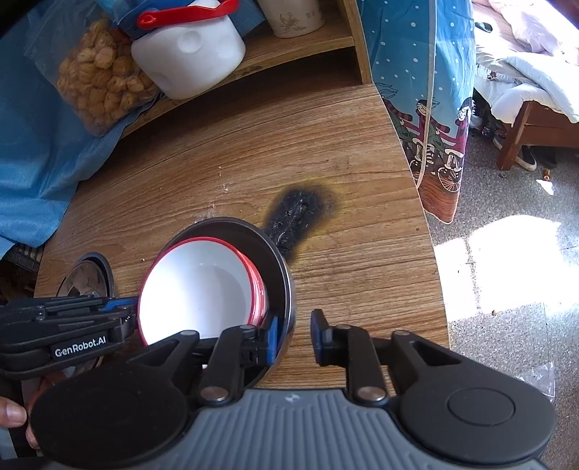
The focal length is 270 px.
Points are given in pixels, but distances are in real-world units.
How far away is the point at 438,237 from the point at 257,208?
88.3cm

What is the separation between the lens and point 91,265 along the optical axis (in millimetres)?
269

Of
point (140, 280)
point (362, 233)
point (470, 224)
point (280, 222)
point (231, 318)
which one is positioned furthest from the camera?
point (470, 224)

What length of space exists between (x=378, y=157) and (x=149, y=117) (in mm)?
295

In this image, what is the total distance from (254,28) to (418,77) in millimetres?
250

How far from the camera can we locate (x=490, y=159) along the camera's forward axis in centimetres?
92.5

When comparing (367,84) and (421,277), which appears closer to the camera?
(421,277)

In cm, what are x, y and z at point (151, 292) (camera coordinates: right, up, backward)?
(-9.1, -2.7, -15.5)

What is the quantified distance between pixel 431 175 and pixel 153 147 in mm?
586

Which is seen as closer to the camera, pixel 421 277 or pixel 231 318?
pixel 231 318

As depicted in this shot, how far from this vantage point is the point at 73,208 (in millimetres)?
418

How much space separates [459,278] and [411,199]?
82.0 cm

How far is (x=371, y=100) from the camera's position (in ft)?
0.83

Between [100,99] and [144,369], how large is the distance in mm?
376

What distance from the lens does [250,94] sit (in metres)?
0.33

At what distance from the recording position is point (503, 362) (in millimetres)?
656

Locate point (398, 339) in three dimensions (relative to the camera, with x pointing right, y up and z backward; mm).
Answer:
(36, -30, -82)

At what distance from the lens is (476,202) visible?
0.89m

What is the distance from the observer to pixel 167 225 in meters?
0.28

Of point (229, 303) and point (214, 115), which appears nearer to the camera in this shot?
point (229, 303)

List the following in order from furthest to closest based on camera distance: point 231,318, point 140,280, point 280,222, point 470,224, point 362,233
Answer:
point 470,224 > point 140,280 > point 280,222 > point 362,233 > point 231,318

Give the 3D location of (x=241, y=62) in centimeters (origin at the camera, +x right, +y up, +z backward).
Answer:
(-5.9, 21.7, -25.0)

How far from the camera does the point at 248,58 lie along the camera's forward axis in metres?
0.25
